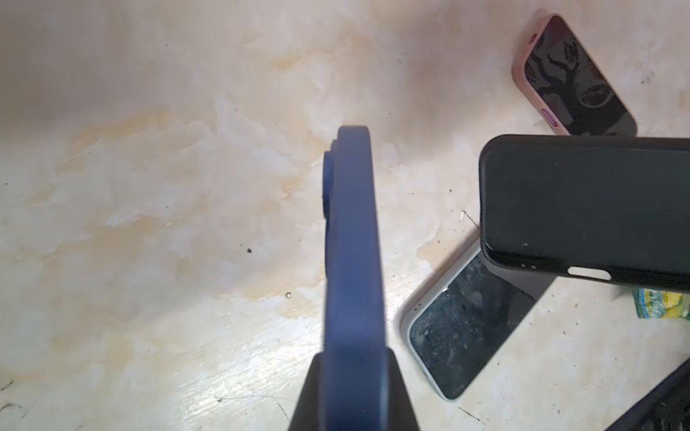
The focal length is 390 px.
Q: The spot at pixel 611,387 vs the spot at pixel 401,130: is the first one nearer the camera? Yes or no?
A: No
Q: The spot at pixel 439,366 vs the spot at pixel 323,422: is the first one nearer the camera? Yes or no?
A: No
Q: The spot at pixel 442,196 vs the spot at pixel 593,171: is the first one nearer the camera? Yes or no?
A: No
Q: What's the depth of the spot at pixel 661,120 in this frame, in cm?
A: 39.9 cm
